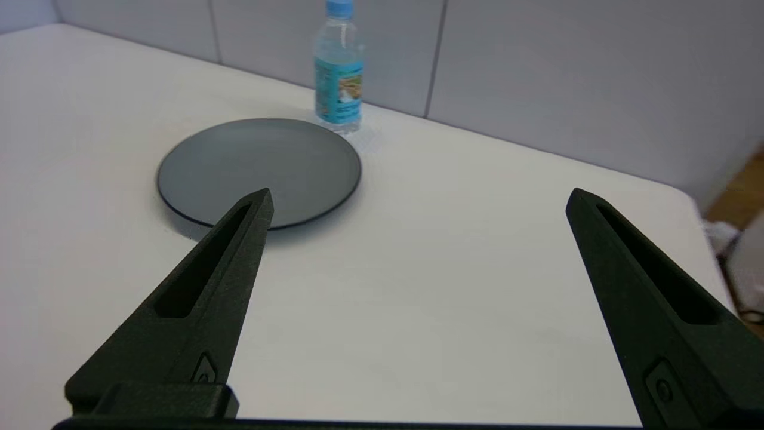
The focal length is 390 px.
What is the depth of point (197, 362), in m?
0.075
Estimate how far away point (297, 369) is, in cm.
27.7
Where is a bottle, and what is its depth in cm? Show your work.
Location: (338, 48)
Opposite edges: (314, 67), (363, 67)
Apparent size = 363 - 314 = 49 px
Actual size ~ 6.1 cm
Distance from the camera = focal length * actual size / apparent size = 390 * 6.1 / 49 = 48.6 cm
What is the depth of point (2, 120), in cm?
50.8
